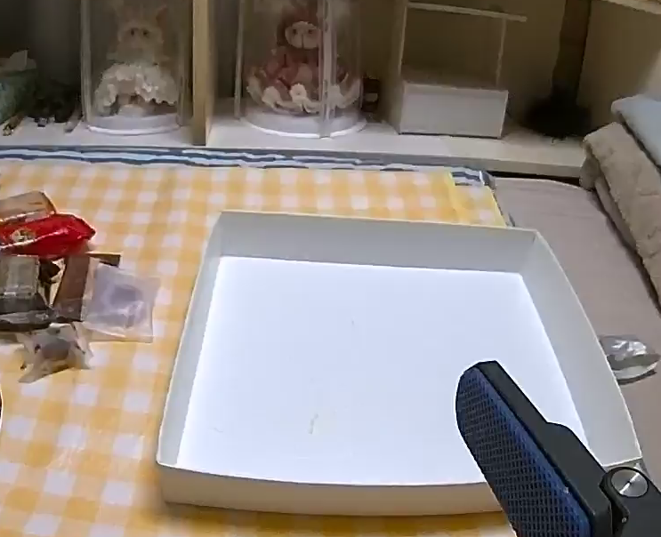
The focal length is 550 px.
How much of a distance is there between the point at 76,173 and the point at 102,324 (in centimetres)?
25.7

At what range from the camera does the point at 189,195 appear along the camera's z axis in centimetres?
56.6

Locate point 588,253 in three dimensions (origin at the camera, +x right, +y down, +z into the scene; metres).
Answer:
(0.310, -0.010, 0.606)

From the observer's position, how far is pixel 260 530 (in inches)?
11.63

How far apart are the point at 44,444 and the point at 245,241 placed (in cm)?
25.6

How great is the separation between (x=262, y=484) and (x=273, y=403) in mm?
97

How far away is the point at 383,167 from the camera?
64.1cm

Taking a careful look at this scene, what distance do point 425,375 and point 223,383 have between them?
153 millimetres

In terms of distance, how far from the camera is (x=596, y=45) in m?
0.835

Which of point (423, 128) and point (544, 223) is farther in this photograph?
point (423, 128)

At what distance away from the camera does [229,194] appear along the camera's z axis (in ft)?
1.893

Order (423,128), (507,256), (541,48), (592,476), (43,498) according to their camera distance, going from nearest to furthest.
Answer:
(592,476)
(43,498)
(507,256)
(423,128)
(541,48)

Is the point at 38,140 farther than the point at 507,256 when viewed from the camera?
Yes

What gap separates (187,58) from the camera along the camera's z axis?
26.08 inches

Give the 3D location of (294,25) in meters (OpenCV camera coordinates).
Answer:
(-0.039, -0.321, 0.678)

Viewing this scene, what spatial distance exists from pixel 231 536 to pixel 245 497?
0.089ft

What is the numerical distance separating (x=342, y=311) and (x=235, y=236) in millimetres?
120

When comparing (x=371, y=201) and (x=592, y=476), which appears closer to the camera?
(x=592, y=476)

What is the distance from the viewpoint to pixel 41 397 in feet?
1.128

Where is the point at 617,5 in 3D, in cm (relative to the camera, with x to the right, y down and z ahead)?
(50.5, -41.1, 75.6)

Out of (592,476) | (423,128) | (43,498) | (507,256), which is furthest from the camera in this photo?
(423,128)

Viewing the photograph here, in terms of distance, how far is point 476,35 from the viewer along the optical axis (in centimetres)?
76.5

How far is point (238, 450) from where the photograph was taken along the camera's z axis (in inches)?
13.48
